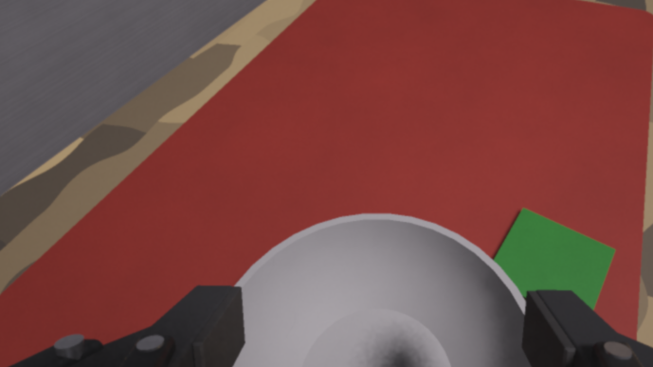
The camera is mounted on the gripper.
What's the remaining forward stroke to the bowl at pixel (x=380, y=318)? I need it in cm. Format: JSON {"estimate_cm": 7.0}
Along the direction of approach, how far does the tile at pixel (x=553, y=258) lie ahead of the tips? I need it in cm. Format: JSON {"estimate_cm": 9.3}
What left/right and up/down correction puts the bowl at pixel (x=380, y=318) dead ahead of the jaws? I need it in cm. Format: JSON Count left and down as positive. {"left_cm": 0.2, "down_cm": 4.3}
